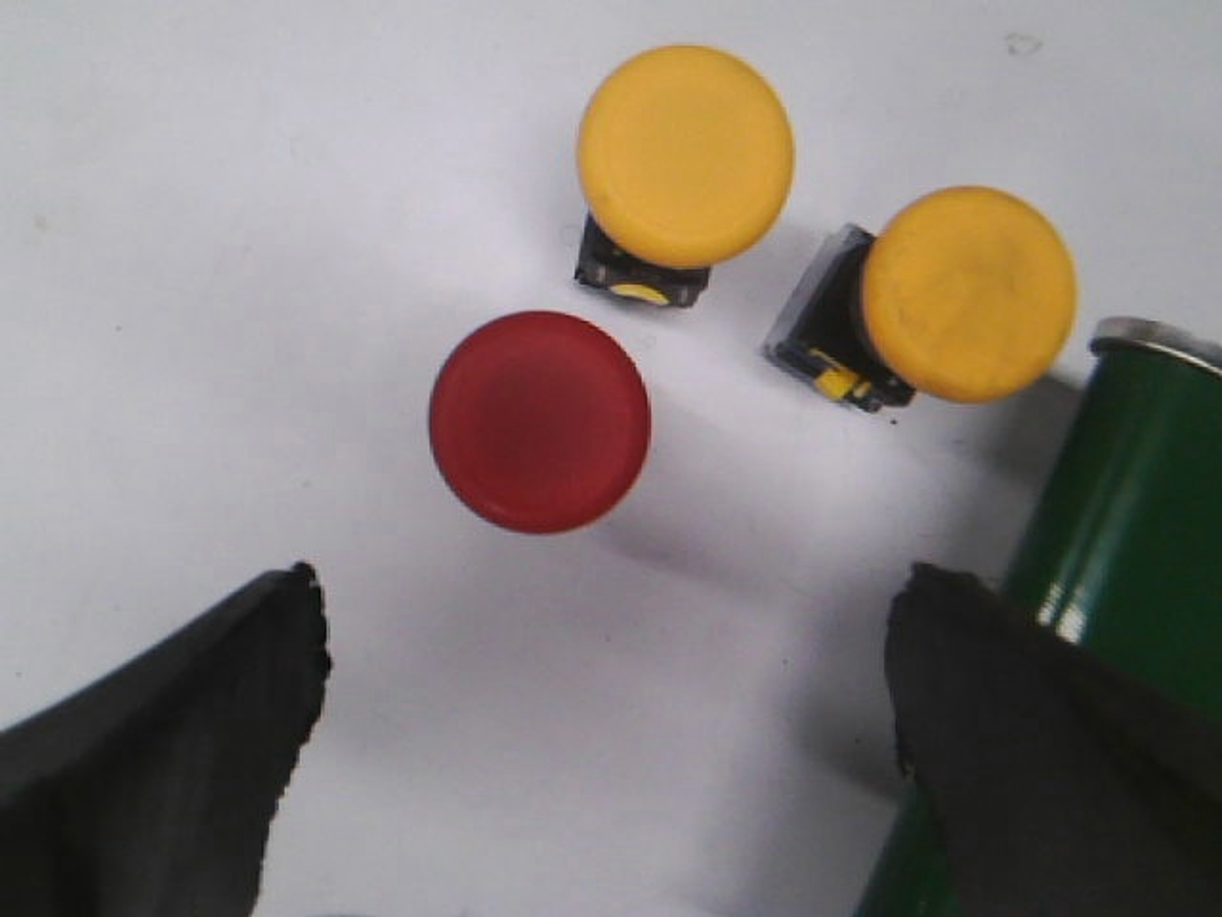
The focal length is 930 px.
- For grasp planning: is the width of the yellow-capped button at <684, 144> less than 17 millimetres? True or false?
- false
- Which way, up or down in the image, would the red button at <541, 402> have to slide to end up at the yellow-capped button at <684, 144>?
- up
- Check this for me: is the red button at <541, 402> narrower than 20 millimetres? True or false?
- false
